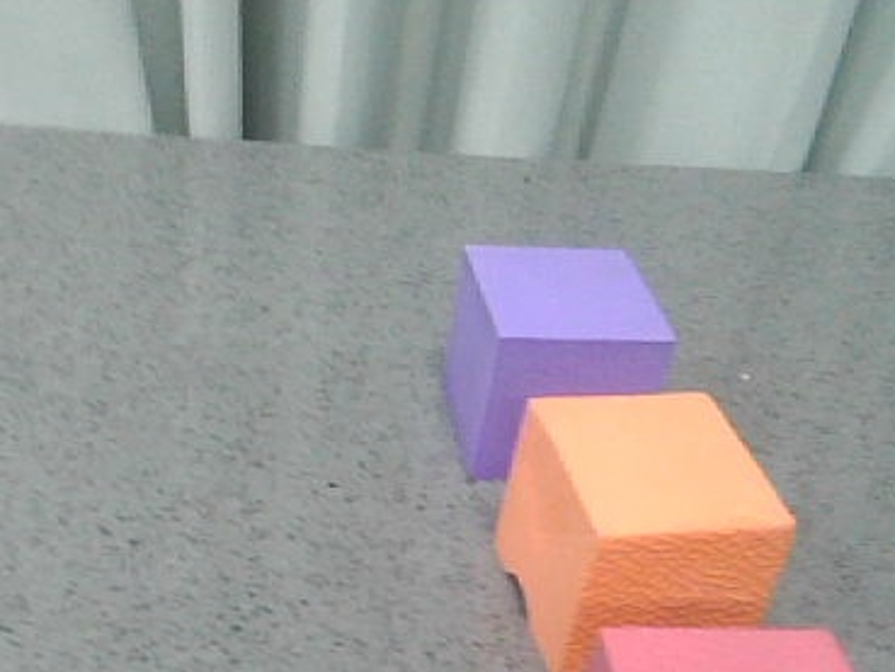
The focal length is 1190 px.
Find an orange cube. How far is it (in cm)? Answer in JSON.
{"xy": [643, 520], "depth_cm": 31.9}
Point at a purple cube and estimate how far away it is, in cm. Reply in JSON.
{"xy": [556, 321], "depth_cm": 39.5}
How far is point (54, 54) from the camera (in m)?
0.584
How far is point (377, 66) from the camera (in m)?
0.618
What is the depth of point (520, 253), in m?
0.428
